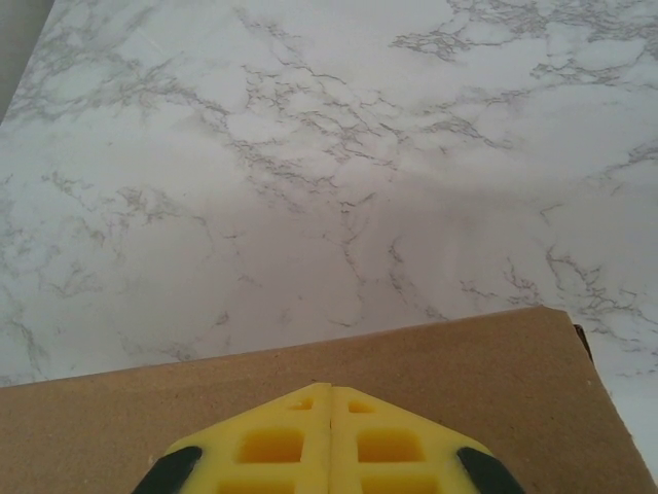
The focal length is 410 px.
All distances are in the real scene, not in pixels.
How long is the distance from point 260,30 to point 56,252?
0.324 meters

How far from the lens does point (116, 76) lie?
1.590 ft

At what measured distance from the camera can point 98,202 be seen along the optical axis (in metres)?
0.435

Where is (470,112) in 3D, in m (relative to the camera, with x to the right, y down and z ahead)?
(0.105, -0.102, 0.299)

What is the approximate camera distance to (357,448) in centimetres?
6.6

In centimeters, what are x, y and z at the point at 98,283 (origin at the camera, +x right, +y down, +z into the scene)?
(-23.0, 3.3, 40.2)

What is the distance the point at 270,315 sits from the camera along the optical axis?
12.51 inches

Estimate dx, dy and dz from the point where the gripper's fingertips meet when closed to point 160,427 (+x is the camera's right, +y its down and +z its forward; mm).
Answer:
(-51, 17, 27)

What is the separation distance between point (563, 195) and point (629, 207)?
36mm

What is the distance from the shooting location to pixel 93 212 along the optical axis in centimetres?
43.4

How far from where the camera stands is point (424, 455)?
64mm

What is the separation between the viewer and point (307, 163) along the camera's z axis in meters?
0.343

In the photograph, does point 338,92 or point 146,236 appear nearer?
point 338,92

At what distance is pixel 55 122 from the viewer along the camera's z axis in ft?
1.674

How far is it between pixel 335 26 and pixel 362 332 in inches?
11.01

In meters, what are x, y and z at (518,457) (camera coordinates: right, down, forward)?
(0.043, 0.047, 0.090)

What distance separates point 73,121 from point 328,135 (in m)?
0.355

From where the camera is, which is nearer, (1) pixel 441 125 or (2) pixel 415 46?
(1) pixel 441 125

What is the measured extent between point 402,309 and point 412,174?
0.101 metres

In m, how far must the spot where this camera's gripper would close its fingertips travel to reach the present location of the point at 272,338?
0.225

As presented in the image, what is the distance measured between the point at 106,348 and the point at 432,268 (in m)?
0.305

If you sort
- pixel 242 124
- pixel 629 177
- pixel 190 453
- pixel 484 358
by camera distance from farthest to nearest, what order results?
1. pixel 242 124
2. pixel 629 177
3. pixel 484 358
4. pixel 190 453

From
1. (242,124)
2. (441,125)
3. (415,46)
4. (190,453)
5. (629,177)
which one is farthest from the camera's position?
(242,124)

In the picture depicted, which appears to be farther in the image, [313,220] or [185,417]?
[313,220]

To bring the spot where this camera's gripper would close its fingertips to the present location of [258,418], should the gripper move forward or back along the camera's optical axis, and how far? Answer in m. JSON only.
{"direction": "back", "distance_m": 0.020}

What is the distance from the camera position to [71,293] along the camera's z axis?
0.413m

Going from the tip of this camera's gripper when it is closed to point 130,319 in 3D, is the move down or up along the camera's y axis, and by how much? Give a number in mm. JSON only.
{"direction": "down", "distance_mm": 28}
